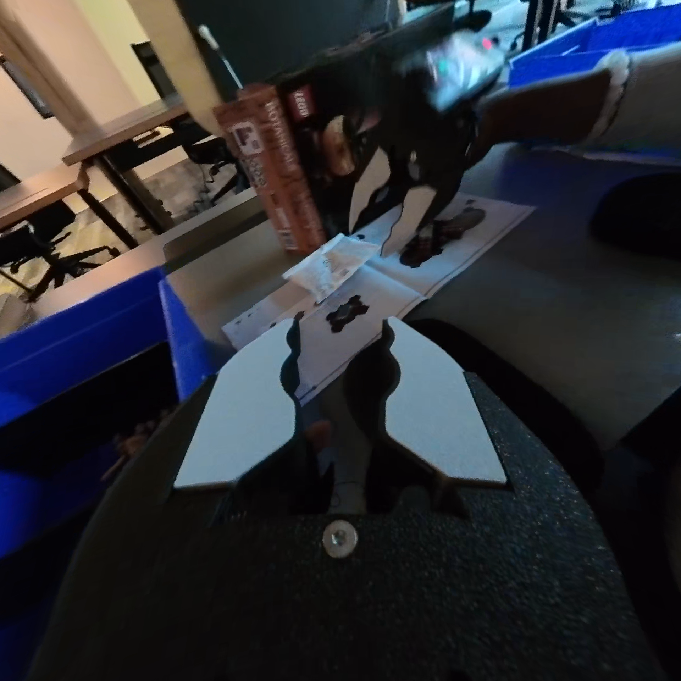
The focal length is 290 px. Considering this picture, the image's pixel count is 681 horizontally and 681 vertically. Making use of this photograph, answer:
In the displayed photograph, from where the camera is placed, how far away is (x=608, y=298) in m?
0.259

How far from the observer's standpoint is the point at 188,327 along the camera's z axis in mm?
299

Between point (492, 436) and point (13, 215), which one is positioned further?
point (13, 215)

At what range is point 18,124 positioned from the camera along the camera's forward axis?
4.269 meters

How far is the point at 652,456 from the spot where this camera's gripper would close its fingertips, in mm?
222

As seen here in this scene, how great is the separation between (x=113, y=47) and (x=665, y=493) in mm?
7216

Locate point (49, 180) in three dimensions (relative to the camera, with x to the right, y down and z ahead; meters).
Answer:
(-1.488, -0.821, 1.462)

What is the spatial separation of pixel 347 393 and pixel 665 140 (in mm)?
357

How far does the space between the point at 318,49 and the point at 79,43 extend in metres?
6.643

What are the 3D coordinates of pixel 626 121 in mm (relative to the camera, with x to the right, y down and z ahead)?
(249, -190, 249)

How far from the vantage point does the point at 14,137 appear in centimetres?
429.8

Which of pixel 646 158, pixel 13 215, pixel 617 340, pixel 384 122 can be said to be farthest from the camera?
pixel 13 215

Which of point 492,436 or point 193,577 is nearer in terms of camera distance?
point 193,577

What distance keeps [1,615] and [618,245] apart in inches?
23.50

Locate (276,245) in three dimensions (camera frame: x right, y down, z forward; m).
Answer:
(-0.106, -0.158, 0.475)

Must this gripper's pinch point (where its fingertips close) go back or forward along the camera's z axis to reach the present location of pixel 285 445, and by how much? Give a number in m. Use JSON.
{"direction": "back", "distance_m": 0.074}

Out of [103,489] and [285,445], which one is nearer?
[285,445]

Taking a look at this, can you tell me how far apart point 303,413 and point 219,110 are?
1.087 ft

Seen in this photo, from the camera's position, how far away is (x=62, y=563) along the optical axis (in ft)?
0.631

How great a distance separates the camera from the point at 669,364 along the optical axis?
0.213 meters

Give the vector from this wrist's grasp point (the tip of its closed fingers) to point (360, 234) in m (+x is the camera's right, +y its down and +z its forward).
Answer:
(0.029, -0.149, 0.281)

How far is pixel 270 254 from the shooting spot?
46.1 centimetres

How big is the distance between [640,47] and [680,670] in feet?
2.348

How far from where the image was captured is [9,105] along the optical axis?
13.632 feet

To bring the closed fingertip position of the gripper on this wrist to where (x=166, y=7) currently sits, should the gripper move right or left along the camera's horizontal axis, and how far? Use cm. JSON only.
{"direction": "left", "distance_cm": 19.1}

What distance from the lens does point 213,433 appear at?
0.242 feet

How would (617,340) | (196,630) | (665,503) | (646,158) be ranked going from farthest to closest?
(646,158) > (617,340) > (665,503) > (196,630)
